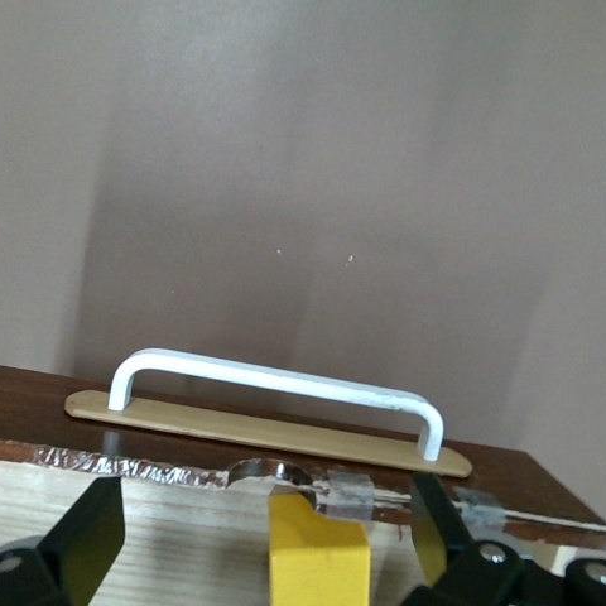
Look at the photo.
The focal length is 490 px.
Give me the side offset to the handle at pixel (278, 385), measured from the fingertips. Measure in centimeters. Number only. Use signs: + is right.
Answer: 0.1
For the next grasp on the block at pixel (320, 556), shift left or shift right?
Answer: right
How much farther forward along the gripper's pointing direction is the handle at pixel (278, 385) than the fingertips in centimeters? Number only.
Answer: 7.3
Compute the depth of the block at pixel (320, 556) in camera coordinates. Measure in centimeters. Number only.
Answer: 23.1
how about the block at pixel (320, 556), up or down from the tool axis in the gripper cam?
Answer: down
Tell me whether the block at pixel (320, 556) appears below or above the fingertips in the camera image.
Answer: below
